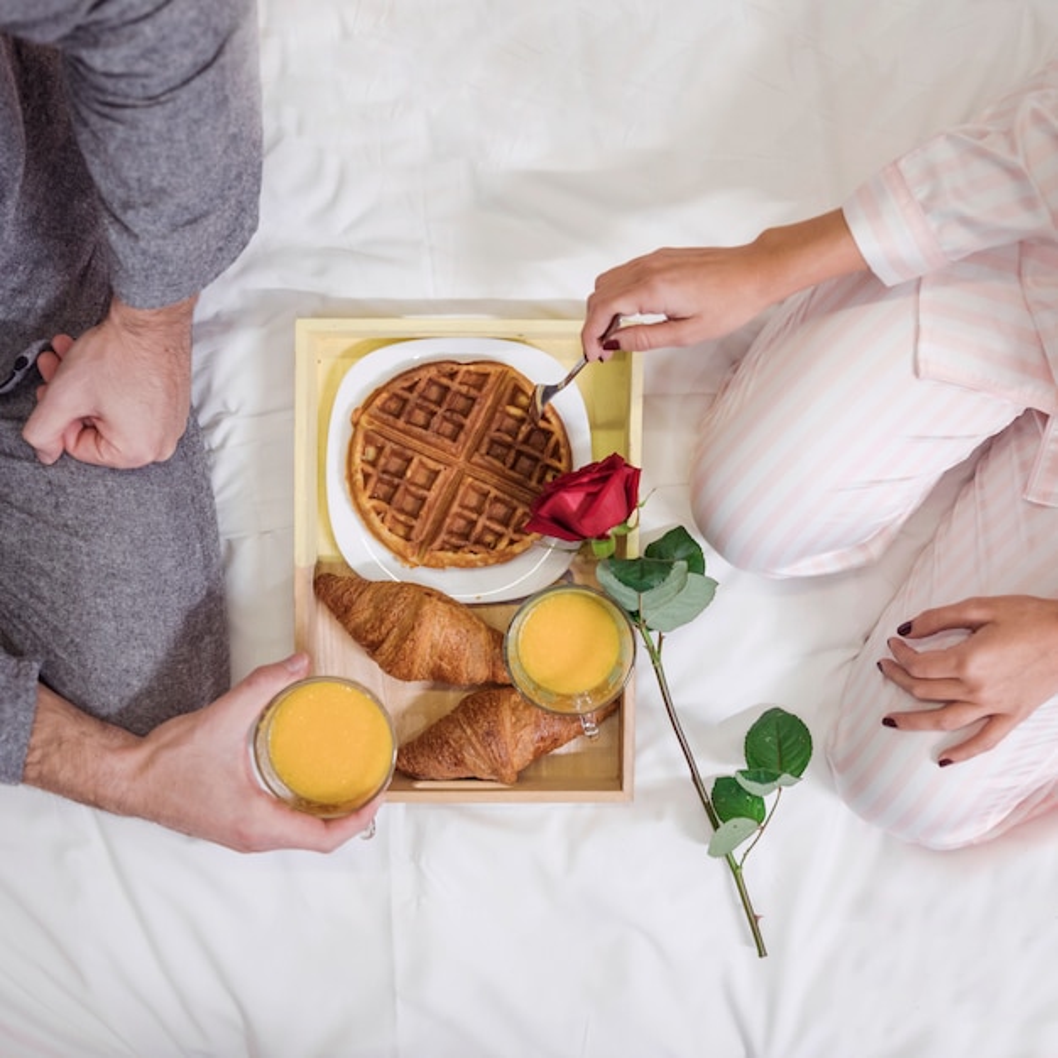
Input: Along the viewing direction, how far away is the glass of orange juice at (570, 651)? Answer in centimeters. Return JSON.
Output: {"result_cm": 126}
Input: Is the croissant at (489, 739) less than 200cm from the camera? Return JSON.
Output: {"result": true}
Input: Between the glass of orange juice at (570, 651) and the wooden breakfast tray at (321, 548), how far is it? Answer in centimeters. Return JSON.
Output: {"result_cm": 23}
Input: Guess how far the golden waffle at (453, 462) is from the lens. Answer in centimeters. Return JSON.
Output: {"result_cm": 132}
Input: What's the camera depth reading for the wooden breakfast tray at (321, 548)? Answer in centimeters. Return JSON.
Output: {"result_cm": 135}
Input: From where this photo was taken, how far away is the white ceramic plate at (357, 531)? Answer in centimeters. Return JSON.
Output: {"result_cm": 133}
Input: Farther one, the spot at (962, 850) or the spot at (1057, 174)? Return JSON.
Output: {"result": "spot at (962, 850)"}
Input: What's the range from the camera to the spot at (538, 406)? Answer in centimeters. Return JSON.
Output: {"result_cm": 132}
